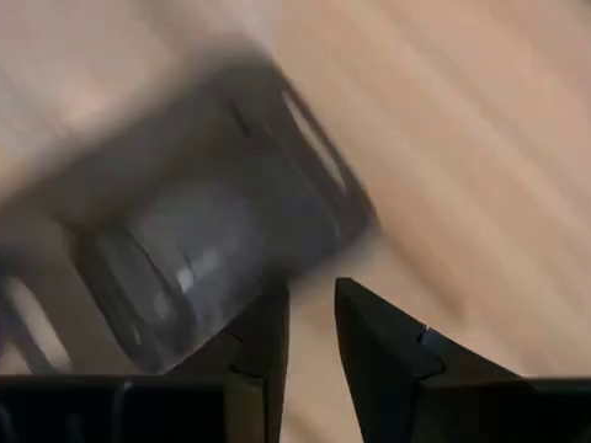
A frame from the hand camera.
(1) From the camera, how far is the spot at pixel (255, 21)? No need to be exact.
Solution: Roughly 12 in.
(2) Measure the straight-line distance from the spot at pixel (255, 21) to the spot at pixel (367, 368). No need to be exact.
Solution: Roughly 12 in.
(3) Compute the depth of the spot at pixel (180, 181) in camera coordinates. No need to be exact.
Solution: Roughly 11 in.
(4) Camera-to-spot at pixel (484, 76) range? No need to be exact.
Solution: Roughly 12 in.
